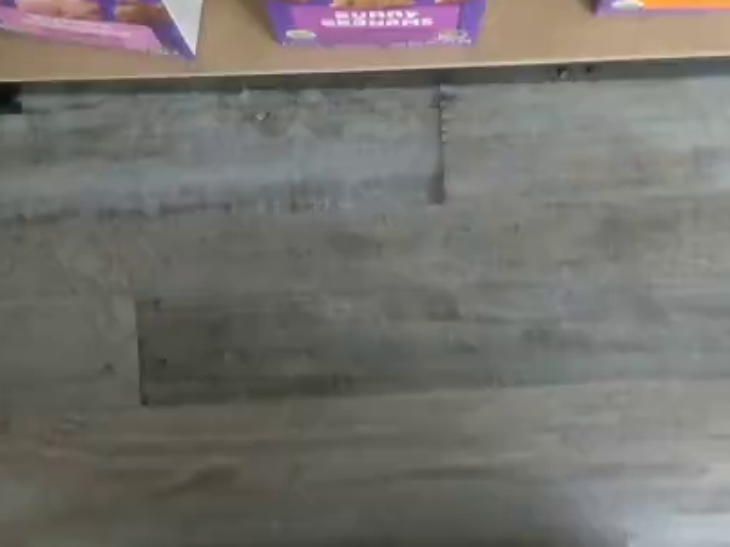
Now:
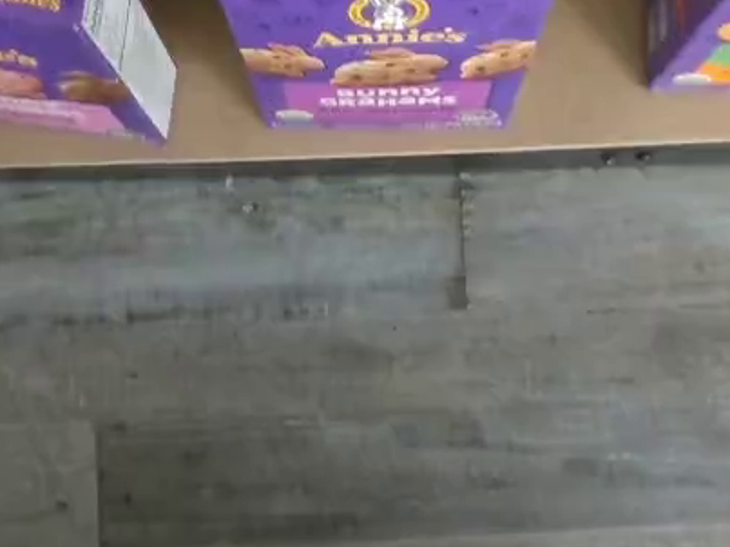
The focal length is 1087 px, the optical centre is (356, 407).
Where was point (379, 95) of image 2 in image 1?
[370, 17]
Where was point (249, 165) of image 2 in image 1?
[262, 78]
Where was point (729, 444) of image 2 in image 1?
[660, 315]
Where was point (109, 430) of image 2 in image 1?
[147, 305]
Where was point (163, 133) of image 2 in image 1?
[193, 50]
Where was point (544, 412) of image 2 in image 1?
[508, 289]
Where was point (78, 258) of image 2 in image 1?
[119, 159]
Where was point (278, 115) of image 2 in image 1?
[287, 34]
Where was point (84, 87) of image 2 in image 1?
[133, 11]
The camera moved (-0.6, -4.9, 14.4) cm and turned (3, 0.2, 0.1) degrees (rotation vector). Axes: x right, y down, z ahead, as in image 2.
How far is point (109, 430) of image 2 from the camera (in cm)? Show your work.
Match in image 1: (147, 305)
Lens distortion: small
Corrected for the turn = (147, 305) rotated by (-3, -0.2, -0.1) degrees = (144, 363)
Disparity in y = 363 - 430 = -67 px
Pixels from centre = 363 - 407 = -44 px
Depth = (focal length * move down - pixels from centre * move ahead) / disparity = (1087 * (-4.9) - (-44) * 14.4) / (-67) = (-5326.3 - (-633.6)) / (-67) = -4692.7 / (-67) = 70.0 cm
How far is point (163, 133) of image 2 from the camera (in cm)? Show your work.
Match in image 1: (193, 50)
Lens distortion: small
Corrected for the turn = (193, 50) rotated by (-3, -0.2, -0.1) degrees = (191, 112)
Disparity in x = 191 - 163 = 28 px
Pixels from centre = 191 - 356 = -165 px
Depth = (focal length * move right - pixels from centre * move ahead) / disparity = (1087 * (-0.6) - (-165) * 14.4) / 28 = (-652.2 - (-2376)) / 28 = 1723.8 / 28 = 61.6 cm
